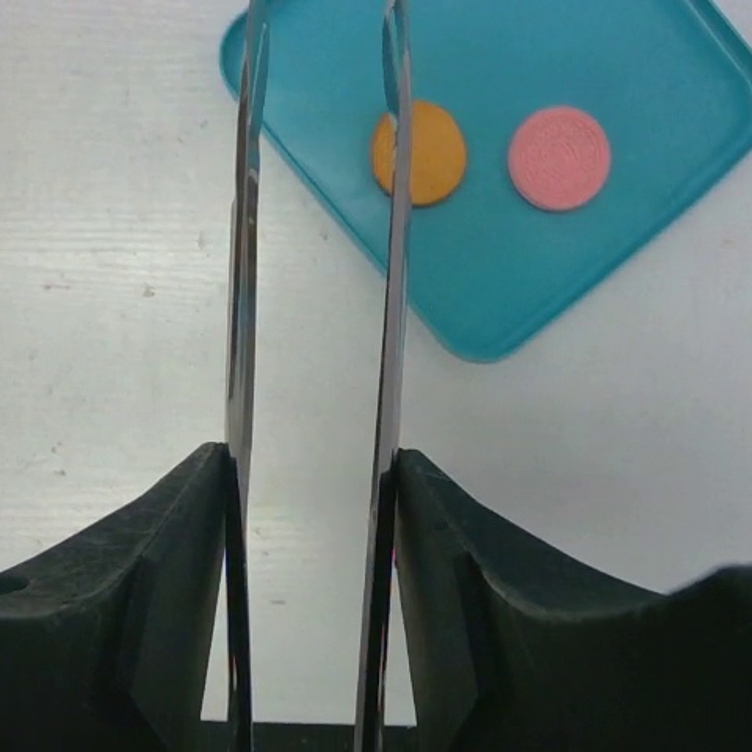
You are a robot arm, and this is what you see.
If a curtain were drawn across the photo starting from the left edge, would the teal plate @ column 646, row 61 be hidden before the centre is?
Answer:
No.
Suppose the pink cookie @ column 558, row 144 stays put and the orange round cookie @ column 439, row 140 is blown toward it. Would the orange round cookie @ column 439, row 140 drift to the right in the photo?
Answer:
Yes.
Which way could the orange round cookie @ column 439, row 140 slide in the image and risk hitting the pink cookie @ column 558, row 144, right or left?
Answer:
Right.
